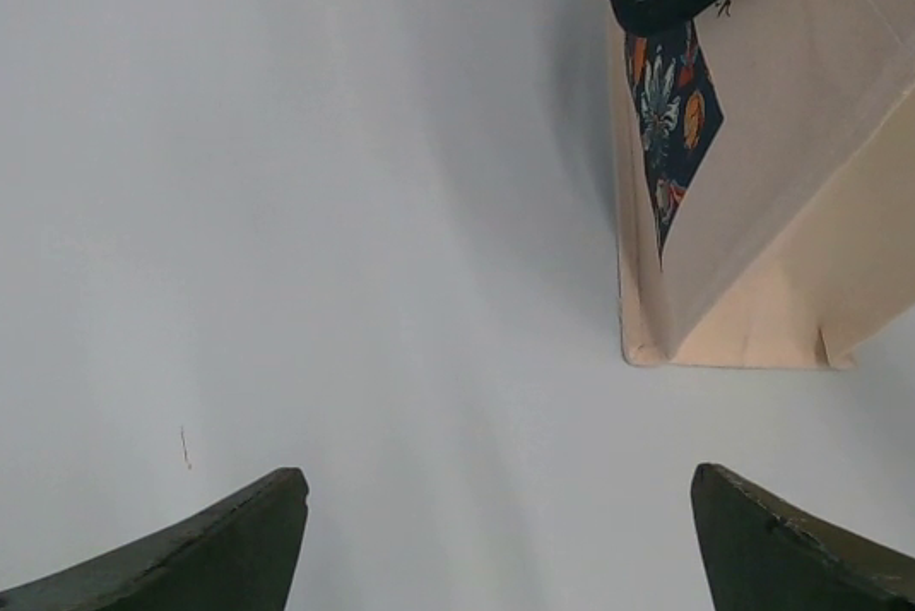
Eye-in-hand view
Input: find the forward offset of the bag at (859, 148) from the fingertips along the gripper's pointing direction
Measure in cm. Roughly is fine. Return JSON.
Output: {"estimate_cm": 13}
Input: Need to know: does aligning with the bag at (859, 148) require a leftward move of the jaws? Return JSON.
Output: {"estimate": false}
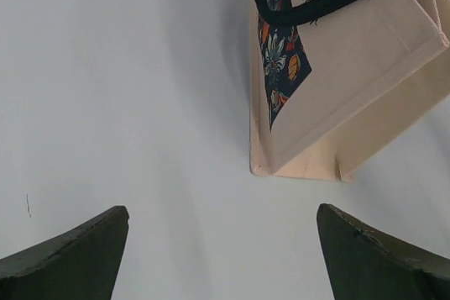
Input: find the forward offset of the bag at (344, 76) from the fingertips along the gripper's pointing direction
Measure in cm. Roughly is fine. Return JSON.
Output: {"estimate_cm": 15}
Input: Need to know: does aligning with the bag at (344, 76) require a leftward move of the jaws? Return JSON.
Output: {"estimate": false}
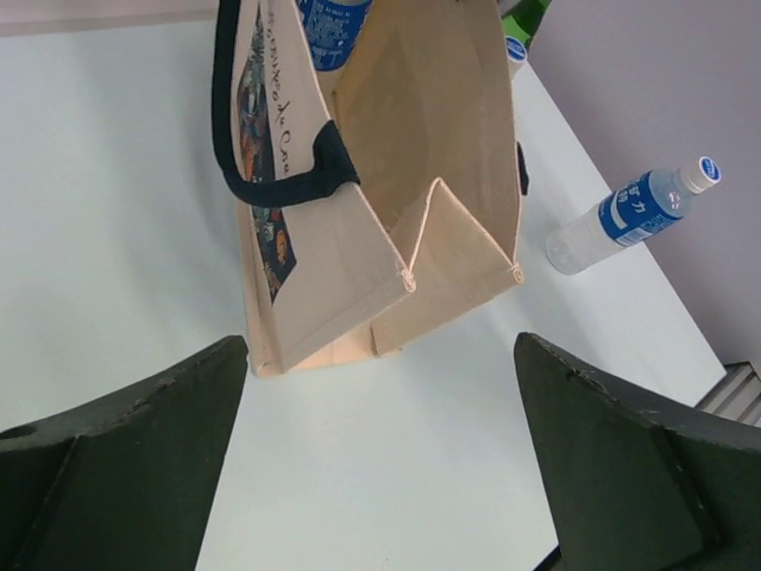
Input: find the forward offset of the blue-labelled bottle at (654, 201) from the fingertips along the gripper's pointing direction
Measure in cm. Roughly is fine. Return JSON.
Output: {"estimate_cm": 29}
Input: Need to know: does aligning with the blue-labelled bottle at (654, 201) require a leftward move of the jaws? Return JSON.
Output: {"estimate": false}
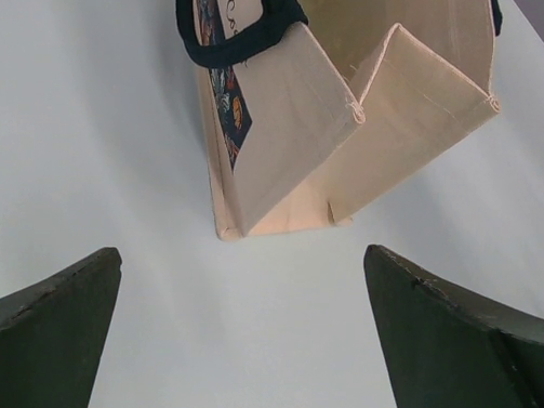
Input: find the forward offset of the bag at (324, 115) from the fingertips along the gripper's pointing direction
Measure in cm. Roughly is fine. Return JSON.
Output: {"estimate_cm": 10}
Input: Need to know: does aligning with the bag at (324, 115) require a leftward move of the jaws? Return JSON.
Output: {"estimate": false}
